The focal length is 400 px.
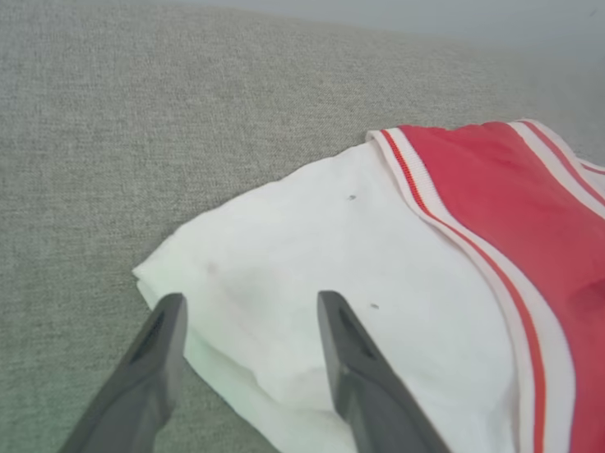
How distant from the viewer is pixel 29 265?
5.46 inches

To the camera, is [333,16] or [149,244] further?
[333,16]

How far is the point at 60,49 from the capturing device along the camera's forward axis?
0.635 ft

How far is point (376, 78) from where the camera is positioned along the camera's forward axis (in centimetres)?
26.0

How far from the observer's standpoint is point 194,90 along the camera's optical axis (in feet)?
0.685

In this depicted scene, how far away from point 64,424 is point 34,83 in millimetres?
153

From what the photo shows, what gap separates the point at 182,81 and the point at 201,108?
0.020 meters

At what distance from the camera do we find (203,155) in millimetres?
190

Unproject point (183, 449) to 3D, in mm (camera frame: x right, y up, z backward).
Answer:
(-40, -75, -129)

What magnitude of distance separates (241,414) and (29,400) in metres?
0.070

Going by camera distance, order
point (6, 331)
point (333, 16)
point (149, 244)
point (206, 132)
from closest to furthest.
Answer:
1. point (6, 331)
2. point (149, 244)
3. point (206, 132)
4. point (333, 16)

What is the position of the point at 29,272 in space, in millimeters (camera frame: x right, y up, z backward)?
(-100, -17, -137)

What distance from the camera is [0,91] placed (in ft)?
0.556

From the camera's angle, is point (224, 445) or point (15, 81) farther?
point (15, 81)

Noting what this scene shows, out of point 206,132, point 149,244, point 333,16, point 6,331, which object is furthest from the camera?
point 333,16

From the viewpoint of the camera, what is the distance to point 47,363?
0.126 meters

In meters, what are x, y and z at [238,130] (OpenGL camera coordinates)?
(-0.033, 0.049, -0.205)

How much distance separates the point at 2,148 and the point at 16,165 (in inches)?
0.40

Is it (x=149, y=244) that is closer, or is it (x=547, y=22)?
(x=149, y=244)

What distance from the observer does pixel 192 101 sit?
20.4cm

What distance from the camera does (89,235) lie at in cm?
15.2

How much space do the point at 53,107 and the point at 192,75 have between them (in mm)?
72
